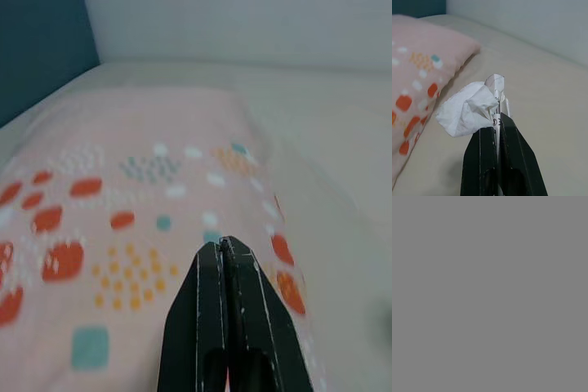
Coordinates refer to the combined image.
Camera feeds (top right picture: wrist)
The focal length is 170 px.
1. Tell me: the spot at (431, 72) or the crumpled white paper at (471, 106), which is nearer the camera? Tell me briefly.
Should be the crumpled white paper at (471, 106).
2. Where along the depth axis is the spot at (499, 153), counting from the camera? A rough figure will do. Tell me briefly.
Roughly 8 cm.
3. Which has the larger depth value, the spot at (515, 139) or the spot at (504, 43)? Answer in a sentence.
The spot at (504, 43) is the more distant one.
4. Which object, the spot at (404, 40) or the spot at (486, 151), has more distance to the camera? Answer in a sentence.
I'd go with the spot at (404, 40).
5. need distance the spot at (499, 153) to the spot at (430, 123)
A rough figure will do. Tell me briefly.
33 cm
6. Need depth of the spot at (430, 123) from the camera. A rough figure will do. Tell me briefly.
Roughly 38 cm.
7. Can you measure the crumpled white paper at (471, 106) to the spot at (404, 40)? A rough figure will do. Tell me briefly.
roughly 38 cm
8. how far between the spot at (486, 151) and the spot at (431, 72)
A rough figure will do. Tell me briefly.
Looks like 33 cm.
